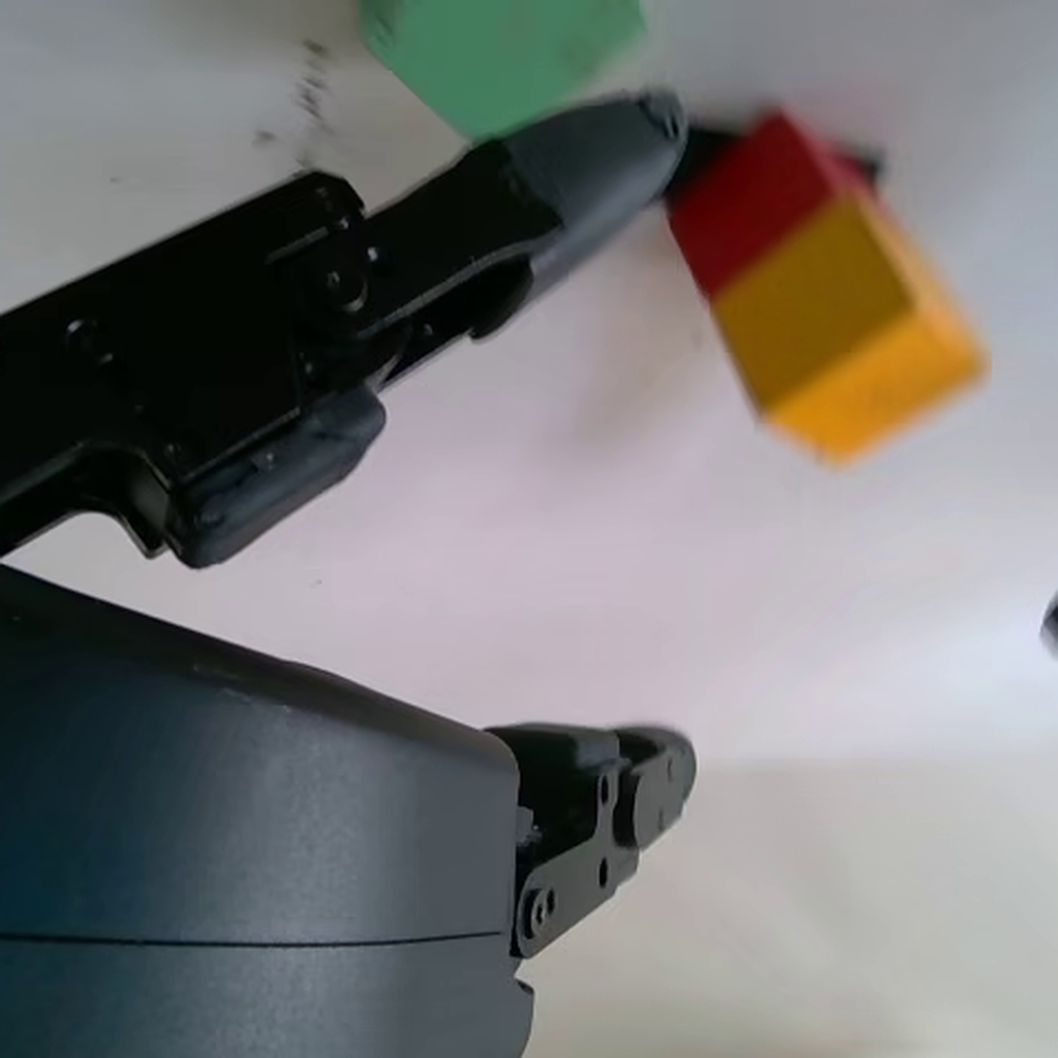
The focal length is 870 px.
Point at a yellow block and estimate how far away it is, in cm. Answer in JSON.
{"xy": [847, 336], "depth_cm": 21.7}
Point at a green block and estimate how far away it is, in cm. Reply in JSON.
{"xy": [494, 65], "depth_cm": 19.3}
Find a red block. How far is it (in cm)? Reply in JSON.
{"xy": [776, 175], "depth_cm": 25.0}
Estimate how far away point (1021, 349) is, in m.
0.370
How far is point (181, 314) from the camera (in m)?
0.084
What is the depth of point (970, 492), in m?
0.460
